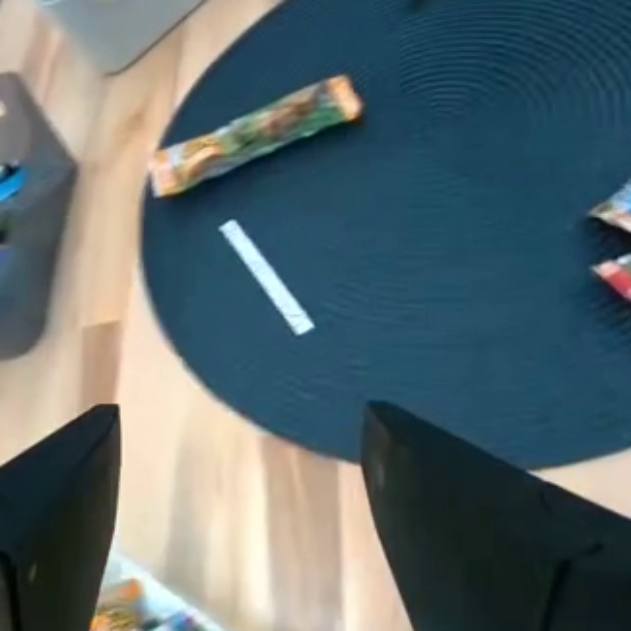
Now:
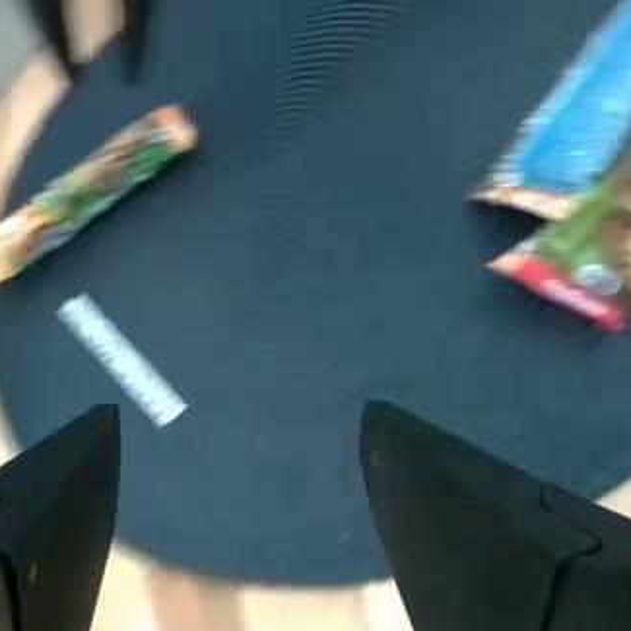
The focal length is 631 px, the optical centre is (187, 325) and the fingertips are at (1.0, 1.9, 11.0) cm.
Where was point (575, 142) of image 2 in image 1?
out of view
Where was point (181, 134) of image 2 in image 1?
[348, 105]
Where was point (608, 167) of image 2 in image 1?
out of view
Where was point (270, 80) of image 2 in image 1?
[436, 75]
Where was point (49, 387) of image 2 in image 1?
[198, 288]
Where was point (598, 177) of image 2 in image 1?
out of view
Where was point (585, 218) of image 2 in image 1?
out of view
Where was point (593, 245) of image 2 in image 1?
out of view
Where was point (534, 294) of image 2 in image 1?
[620, 296]
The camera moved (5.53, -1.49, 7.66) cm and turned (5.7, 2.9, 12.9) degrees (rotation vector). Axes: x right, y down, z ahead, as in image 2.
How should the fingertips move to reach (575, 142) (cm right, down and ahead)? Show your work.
Match in image 1: out of view, so can't triangulate
Depth by eye ≈ 21.5 cm
Right of the camera ≈ 13.4 cm
Down from the camera ≈ -6.3 cm
From the fingertips = (right, down, depth) - fingertips = (13.4, -6.3, 21.5) - (1.0, 1.9, 11.0) = (12.4, -8.2, 10.5) cm
If I closed now, would that point be between the fingertips? no
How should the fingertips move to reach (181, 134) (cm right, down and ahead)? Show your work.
Match in image 1: (348, 105)
Lens distortion: small
Without the rotation = (348, 105) rotated by (-5.7, -2.9, -12.9) degrees = (266, 149)
Disparity in x = 266 - 181 = 85 px
Pixels from centre = 266 - 187 = 79 px
Depth = (focal length × move right - pixels from centre × move ahead) / disparity = (631 × 5.53 - 79 × 7.66) / 85 = (3489.43 - 605.14) / 85 = 2884.29 / 85 = 33.9 cm
Right of the camera = (x - centre x) × depth / focal length = (181 - 187) × 33.9 / 631 = -0.3 cm
Down from the camera = (y - centre y) × depth / focal length = (134 - 325) × 33.9 / 631 = -10.3 cm
From the fingertips = (right, down, depth) - fingertips = (-0.3, -10.3, 33.9) - (1.0, 1.9, 11.0) = (-1.3, -12.2, 22.9) cm
If I closed now, would that point be between the fingertips? no
